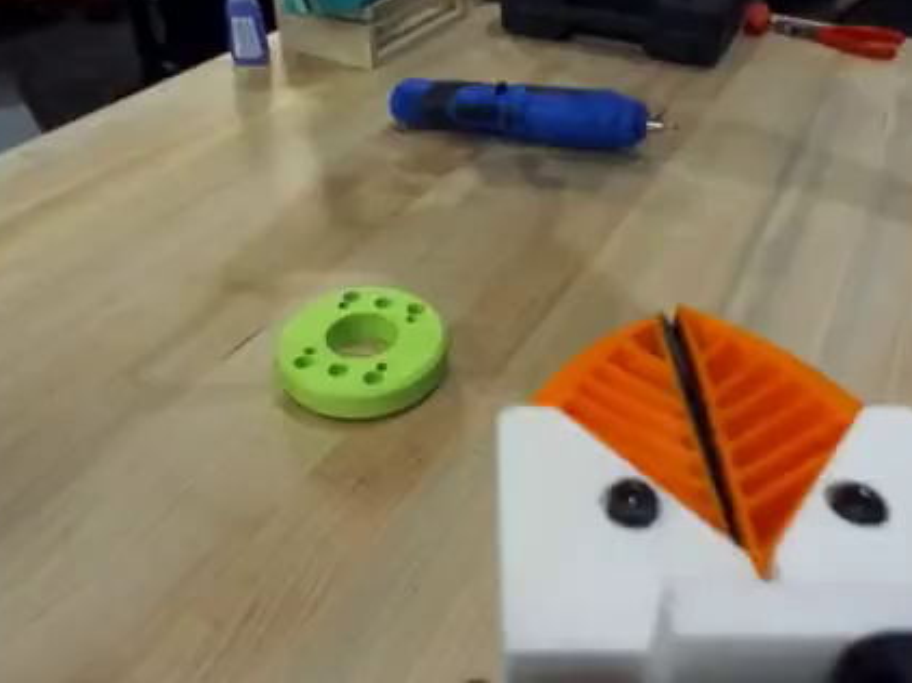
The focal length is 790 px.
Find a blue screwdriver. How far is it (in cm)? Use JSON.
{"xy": [593, 119], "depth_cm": 59.9}
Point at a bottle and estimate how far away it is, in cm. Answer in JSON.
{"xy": [247, 37], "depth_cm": 74.3}
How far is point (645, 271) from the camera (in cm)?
50.4
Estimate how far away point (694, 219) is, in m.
0.556
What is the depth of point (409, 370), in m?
0.393
